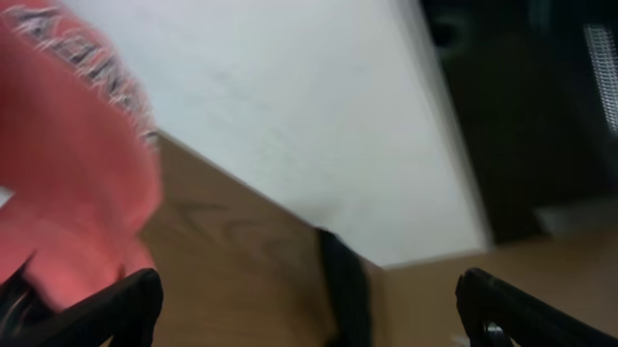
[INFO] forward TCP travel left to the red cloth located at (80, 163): 11.2 centimetres.
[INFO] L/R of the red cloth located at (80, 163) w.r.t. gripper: Left.
